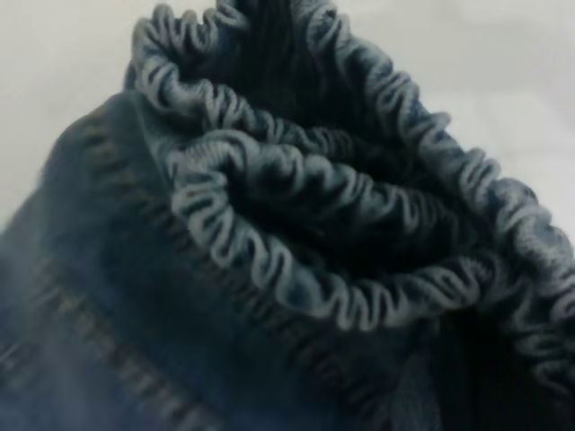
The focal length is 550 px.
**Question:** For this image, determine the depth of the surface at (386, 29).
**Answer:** ~37.5 cm

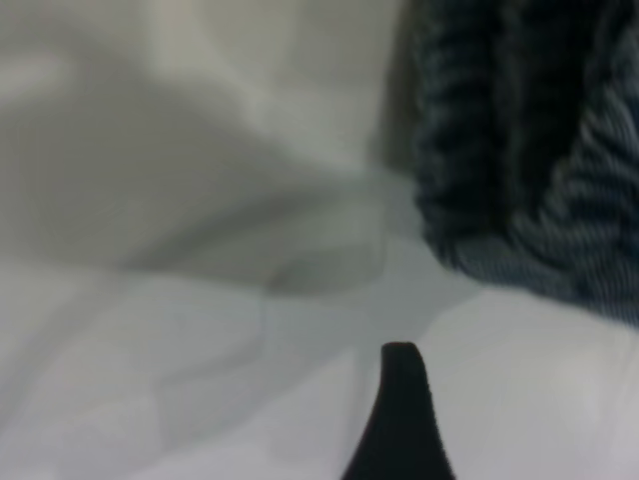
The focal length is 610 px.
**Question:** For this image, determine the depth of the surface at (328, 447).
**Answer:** ~15.6 cm

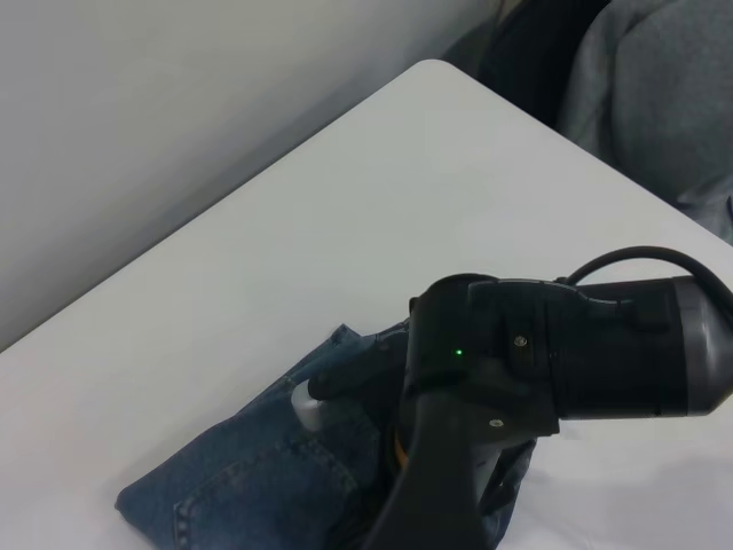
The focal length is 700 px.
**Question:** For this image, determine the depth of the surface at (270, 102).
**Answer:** ~72.8 cm

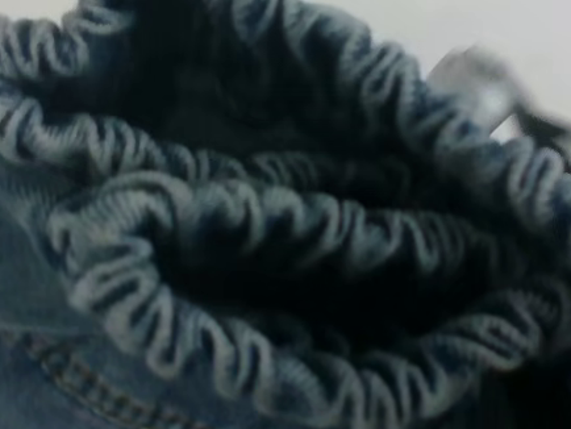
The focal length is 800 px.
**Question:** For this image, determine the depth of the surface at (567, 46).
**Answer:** ~52.5 cm

